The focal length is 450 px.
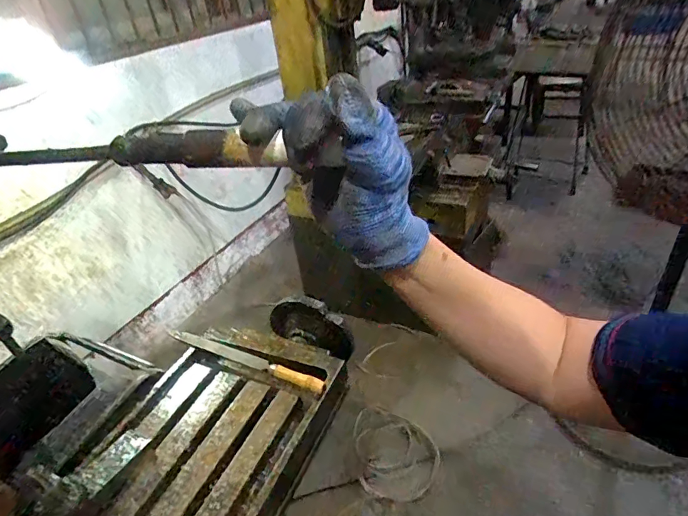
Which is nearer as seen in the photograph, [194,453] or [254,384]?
[194,453]

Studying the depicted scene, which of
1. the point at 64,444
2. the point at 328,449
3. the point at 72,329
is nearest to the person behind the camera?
the point at 64,444

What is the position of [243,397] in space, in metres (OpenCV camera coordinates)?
(-0.135, 0.186, 0.597)

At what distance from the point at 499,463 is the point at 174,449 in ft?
3.86

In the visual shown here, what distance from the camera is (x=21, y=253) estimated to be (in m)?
1.46

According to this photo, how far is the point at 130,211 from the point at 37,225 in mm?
330

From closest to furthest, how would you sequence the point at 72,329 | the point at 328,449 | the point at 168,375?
the point at 168,375 < the point at 328,449 < the point at 72,329

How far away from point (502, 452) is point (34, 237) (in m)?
1.68

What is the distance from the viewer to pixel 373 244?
294mm

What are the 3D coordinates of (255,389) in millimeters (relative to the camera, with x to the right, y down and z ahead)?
(-120, 178, 606)

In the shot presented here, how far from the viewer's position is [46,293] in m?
1.54

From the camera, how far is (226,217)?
223.9 centimetres

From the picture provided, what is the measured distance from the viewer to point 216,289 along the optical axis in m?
2.28

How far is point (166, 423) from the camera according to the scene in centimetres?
56.3

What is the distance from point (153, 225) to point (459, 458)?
1459 millimetres

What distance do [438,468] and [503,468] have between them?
0.20 metres

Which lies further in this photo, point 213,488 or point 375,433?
point 375,433

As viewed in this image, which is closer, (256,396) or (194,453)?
(194,453)

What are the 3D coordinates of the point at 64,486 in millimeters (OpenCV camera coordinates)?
(-280, 229, 447)

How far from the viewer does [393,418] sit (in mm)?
1481

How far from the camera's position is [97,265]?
1.69 meters

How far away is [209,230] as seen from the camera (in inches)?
91.60

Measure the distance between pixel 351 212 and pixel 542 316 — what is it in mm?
197
